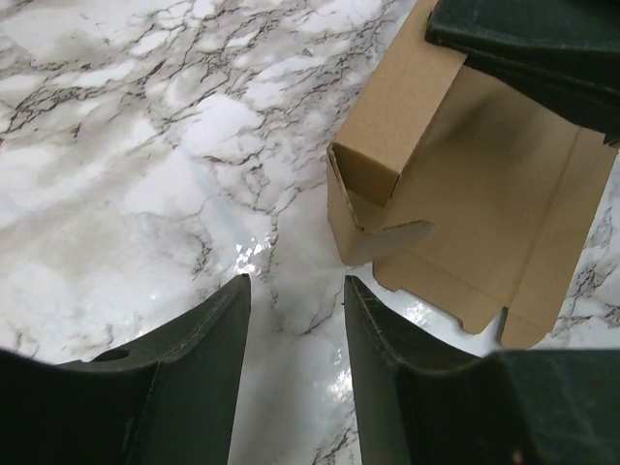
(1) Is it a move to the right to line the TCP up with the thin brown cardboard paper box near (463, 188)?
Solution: yep
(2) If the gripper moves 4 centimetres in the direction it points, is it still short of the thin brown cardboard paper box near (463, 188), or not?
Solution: yep
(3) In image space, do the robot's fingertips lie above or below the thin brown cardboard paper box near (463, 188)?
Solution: below
